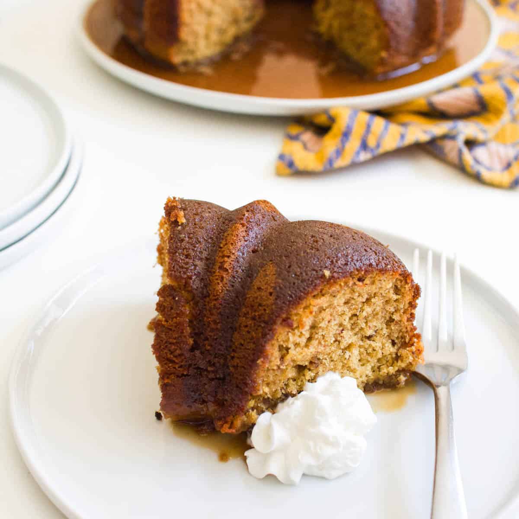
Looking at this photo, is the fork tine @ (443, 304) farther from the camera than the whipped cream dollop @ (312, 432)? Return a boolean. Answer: True
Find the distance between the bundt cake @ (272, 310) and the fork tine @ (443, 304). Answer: 0.093 m
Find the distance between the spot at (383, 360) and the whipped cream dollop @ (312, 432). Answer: 0.052 m
